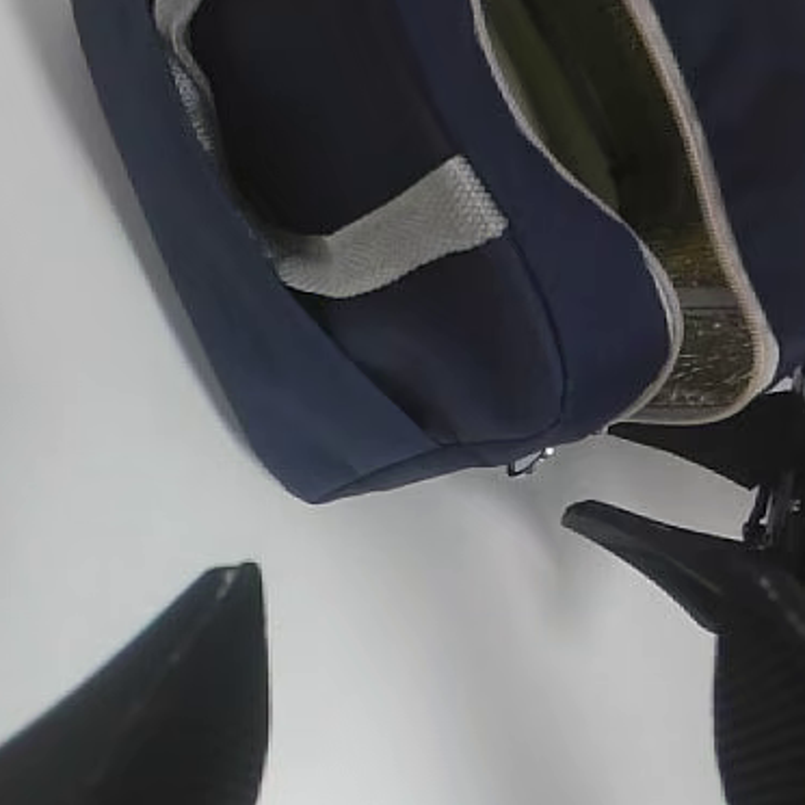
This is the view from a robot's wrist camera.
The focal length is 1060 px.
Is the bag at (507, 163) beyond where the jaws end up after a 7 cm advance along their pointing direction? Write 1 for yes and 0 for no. 1
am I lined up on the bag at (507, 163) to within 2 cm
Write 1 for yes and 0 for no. 0
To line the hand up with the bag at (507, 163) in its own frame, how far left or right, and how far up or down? right 0.8 cm, then up 3.0 cm
